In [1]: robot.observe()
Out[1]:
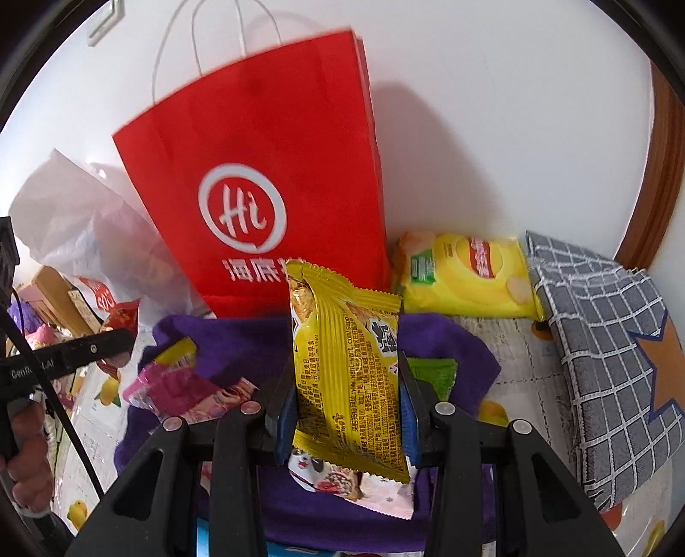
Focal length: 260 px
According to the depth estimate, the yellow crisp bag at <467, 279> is 26.2 centimetres from the camera.
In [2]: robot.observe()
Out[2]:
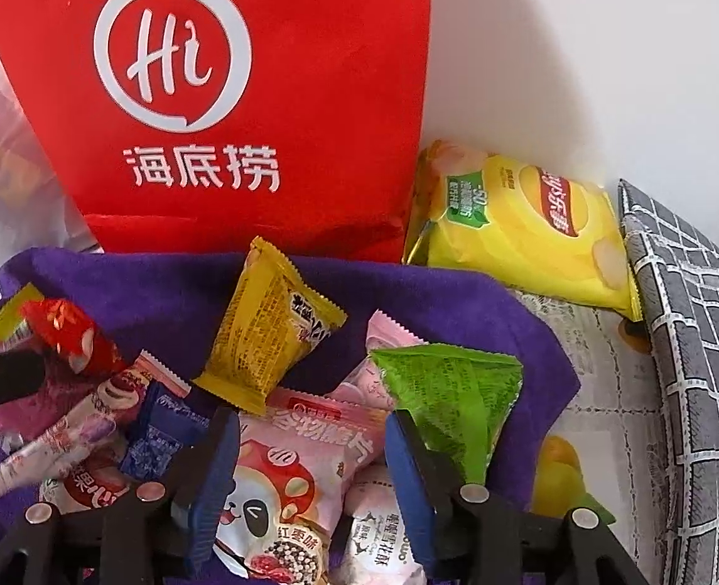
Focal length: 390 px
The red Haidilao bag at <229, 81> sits 14.5 centimetres from the camera.
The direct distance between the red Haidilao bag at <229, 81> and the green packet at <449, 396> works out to 16.2 centimetres.
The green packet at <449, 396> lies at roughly 15.0 centimetres from the camera.
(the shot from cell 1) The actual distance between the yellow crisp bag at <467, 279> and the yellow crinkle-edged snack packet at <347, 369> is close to 22.1 centimetres.
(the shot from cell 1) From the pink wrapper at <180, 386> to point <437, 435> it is 22.8 centimetres.
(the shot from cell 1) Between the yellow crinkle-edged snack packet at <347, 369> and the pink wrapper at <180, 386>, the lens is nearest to the yellow crinkle-edged snack packet.
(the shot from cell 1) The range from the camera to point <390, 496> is 15.1 centimetres.
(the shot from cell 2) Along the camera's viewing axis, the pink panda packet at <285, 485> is 13.1 centimetres out.
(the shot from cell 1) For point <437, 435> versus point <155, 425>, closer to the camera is point <437, 435>.
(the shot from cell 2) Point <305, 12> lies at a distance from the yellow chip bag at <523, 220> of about 18.0 centimetres.
